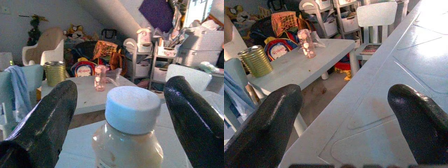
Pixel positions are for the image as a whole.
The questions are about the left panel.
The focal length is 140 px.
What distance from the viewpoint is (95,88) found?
1023 mm

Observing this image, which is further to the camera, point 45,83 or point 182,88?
point 45,83

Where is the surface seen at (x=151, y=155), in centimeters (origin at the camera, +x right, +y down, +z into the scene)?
(2.6, 4.6, 9.1)

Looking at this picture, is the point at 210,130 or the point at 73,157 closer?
the point at 210,130

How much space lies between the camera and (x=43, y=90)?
38.63 inches

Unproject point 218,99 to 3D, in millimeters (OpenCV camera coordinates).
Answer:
(324, 49, 427)

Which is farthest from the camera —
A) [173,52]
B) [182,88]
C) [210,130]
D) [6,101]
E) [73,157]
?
[173,52]

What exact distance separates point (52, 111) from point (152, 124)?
5.8cm

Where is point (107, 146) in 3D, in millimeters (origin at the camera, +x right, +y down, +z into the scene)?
(-3, 41, 93)

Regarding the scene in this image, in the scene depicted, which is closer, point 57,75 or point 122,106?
point 122,106

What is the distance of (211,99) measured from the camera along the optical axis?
1.388 ft

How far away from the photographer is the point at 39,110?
64mm

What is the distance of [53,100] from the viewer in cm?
7.1

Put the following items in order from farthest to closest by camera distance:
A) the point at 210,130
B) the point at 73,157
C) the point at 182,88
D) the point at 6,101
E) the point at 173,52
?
1. the point at 173,52
2. the point at 6,101
3. the point at 73,157
4. the point at 182,88
5. the point at 210,130

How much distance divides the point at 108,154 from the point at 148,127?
3.2cm

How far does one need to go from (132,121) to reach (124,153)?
0.96 inches

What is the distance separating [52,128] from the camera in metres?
0.063

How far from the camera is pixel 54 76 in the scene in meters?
1.016

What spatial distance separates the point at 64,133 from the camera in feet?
0.254

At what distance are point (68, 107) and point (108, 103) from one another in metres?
0.024

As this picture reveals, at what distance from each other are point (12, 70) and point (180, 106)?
972 millimetres

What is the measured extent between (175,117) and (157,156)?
0.034m

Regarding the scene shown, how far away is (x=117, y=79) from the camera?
1191 mm
